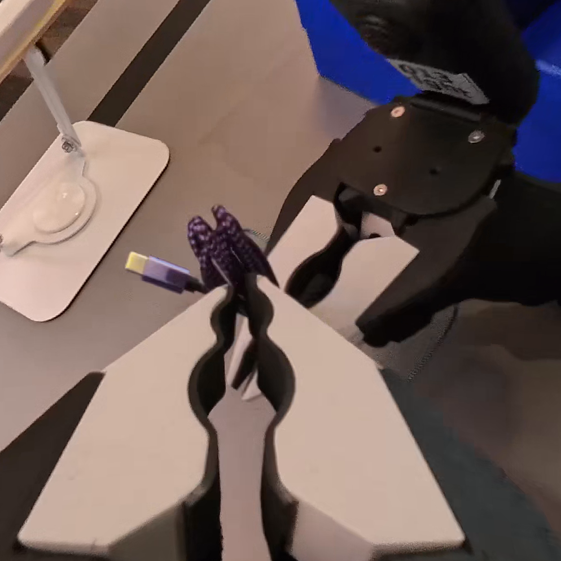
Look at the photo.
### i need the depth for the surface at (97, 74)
Roughly 23.2 in.

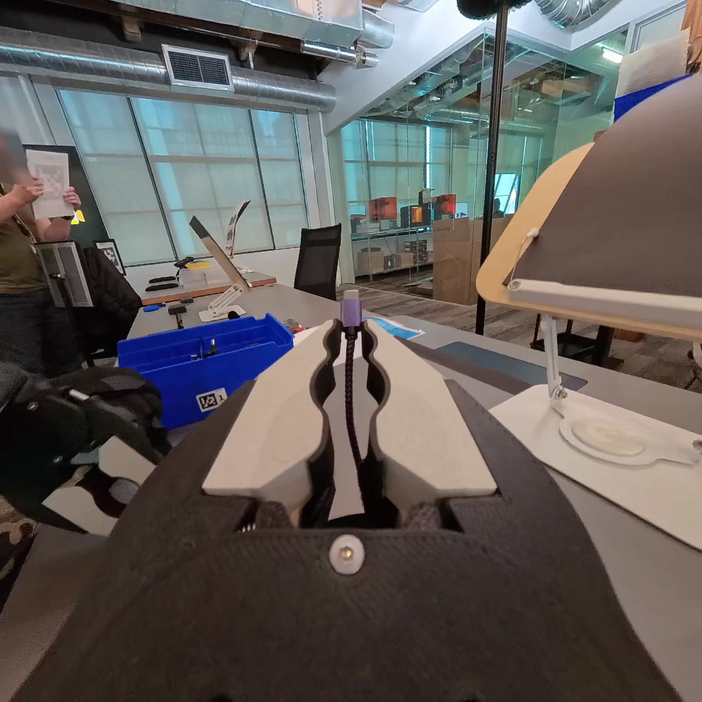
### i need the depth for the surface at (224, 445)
Roughly 2.8 in.

